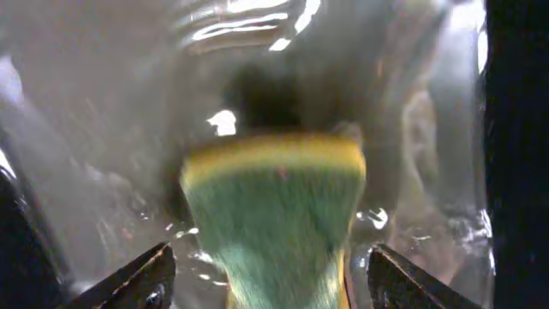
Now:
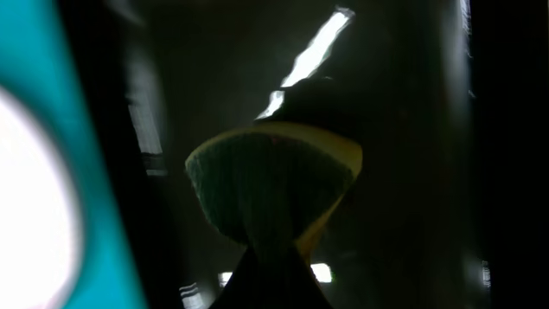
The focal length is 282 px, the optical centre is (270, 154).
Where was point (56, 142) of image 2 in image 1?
out of view
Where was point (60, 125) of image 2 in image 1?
out of view
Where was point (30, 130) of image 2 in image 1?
out of view
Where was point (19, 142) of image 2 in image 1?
out of view
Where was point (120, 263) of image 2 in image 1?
out of view
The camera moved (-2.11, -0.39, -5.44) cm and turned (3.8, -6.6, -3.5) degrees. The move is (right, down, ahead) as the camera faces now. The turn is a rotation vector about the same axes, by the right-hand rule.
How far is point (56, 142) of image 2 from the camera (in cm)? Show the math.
Match in image 1: out of view, so can't triangulate
Depth by eye ≈ 16.9 cm
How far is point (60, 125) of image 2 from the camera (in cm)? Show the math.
Match in image 1: out of view, so can't triangulate
Depth by eye ≈ 16.7 cm
